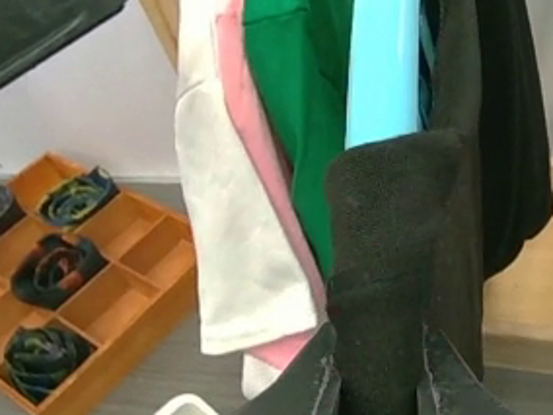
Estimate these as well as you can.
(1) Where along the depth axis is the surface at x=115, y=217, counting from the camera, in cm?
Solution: 93.9 centimeters
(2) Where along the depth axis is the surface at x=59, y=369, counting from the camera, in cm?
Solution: 77.0 centimeters
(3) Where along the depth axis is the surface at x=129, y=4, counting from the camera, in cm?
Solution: 86.7 centimeters
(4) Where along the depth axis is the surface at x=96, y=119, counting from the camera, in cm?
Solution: 101.9 centimeters
